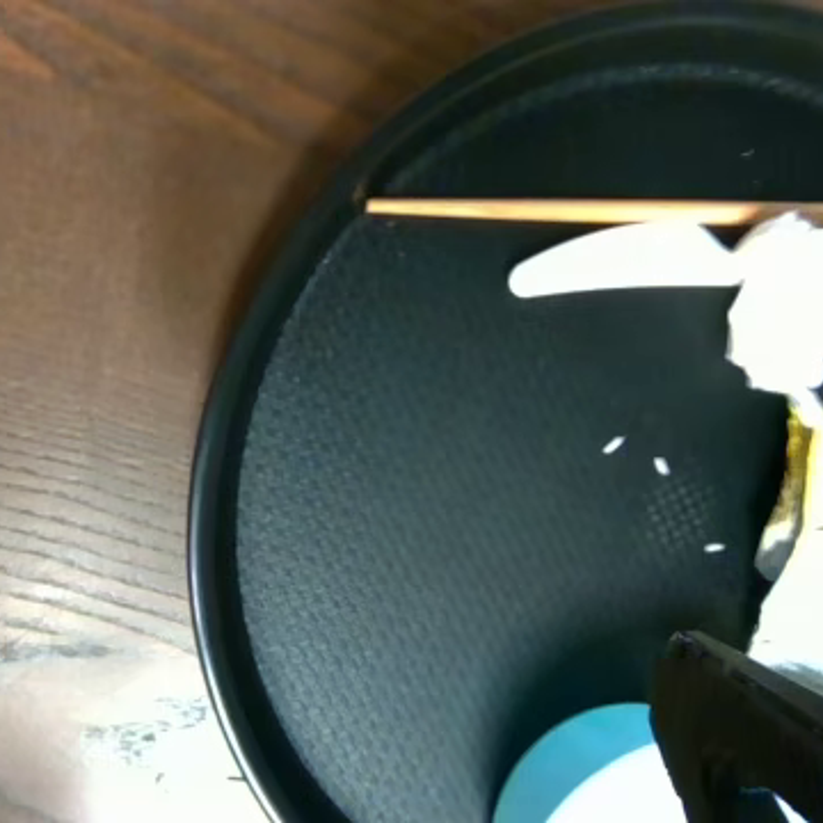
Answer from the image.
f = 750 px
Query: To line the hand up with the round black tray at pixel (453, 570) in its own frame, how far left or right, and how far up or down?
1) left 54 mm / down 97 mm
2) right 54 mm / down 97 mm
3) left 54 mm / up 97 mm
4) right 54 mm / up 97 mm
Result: 2) right 54 mm / down 97 mm
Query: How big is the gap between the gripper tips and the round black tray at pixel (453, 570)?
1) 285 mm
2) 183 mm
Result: 2) 183 mm
